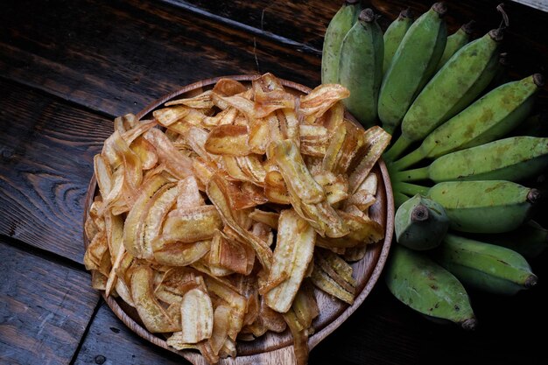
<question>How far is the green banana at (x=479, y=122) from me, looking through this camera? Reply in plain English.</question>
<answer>The camera sees the green banana at (x=479, y=122) at a depth of 75 centimetres.</answer>
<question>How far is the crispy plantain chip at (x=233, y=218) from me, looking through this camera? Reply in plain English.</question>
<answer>The camera sees the crispy plantain chip at (x=233, y=218) at a depth of 72 centimetres.</answer>
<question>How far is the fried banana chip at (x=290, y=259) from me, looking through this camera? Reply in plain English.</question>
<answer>The camera sees the fried banana chip at (x=290, y=259) at a depth of 72 centimetres.</answer>
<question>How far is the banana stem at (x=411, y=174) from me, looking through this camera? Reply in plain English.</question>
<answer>The camera sees the banana stem at (x=411, y=174) at a depth of 80 centimetres.</answer>
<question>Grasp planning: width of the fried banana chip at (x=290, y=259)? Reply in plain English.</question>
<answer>The span of the fried banana chip at (x=290, y=259) from edge to edge is 3 centimetres.</answer>
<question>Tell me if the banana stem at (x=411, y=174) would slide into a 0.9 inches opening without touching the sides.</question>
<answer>Yes</answer>
